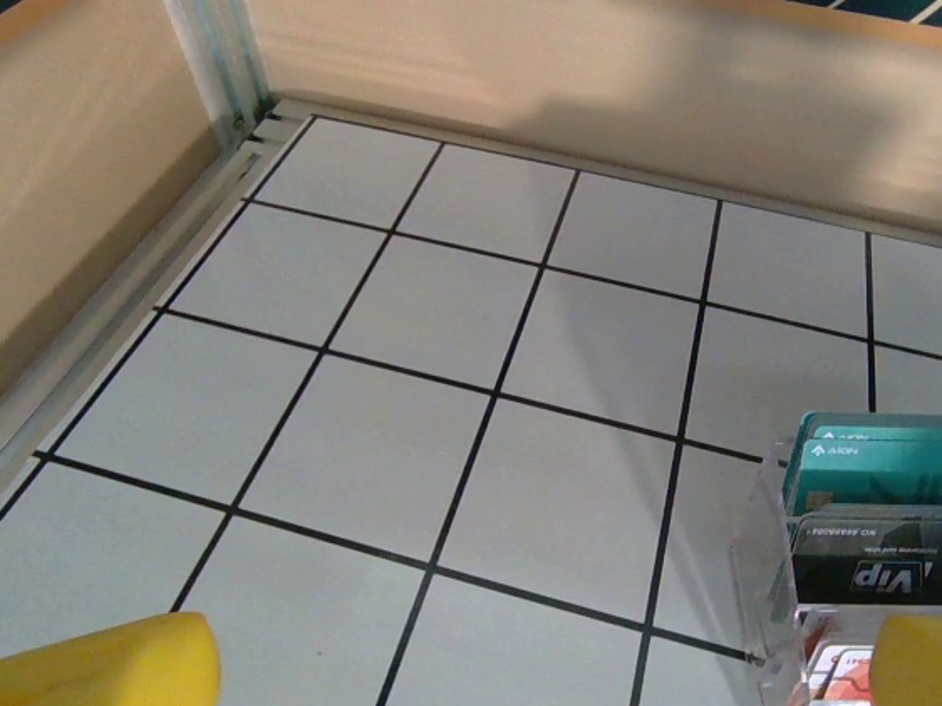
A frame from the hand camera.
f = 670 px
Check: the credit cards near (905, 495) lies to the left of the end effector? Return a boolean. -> False
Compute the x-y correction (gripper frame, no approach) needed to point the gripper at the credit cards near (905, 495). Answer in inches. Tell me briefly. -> Shift 5.9 inches to the right and 3.1 inches down.
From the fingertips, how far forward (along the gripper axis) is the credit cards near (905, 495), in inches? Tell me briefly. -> The credit cards near (905, 495) are 6.1 inches ahead.
